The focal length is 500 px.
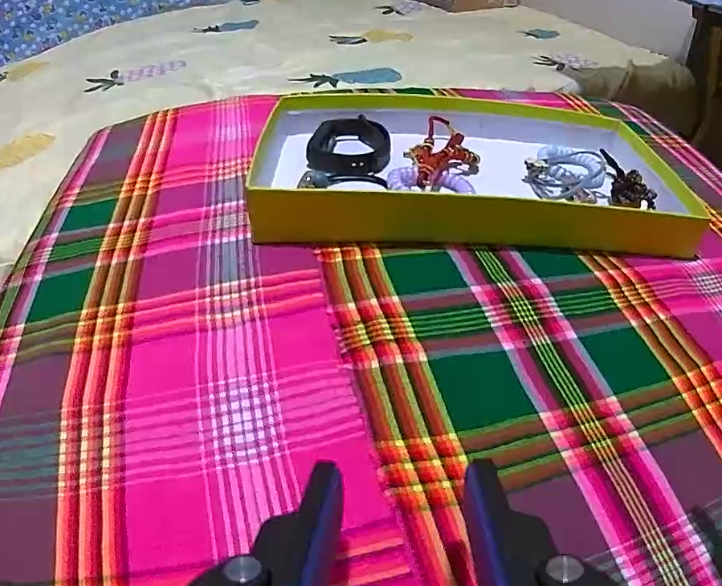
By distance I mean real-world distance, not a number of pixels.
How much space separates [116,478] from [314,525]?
0.358 ft

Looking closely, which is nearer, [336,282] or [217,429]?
[217,429]

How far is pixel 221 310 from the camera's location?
0.744ft

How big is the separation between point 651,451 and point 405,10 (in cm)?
138.6

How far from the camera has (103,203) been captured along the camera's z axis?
302 mm

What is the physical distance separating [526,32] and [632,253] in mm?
1144

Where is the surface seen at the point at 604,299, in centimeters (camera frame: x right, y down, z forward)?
(12.7, 0.1, 23.7)

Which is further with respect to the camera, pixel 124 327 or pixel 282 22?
pixel 282 22

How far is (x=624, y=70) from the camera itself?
887 millimetres

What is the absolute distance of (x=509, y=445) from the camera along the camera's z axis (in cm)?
17.3

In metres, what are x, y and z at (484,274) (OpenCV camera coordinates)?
(0.063, -0.010, 0.248)

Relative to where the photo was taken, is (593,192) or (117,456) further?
(593,192)

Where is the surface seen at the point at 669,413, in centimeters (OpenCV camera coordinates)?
(13.6, 5.1, 18.2)

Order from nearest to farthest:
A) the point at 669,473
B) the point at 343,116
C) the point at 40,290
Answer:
the point at 669,473 < the point at 40,290 < the point at 343,116

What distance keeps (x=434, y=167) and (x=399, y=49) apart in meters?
0.678

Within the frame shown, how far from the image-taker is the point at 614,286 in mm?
243

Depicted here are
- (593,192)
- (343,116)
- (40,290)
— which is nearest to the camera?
(40,290)

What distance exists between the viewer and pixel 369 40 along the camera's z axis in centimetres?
91.7

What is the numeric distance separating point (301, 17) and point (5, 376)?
1191 millimetres

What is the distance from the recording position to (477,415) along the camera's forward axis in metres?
0.185

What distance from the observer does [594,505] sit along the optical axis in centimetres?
15.3

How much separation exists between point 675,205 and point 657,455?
20.1cm

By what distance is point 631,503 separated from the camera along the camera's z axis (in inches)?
5.99
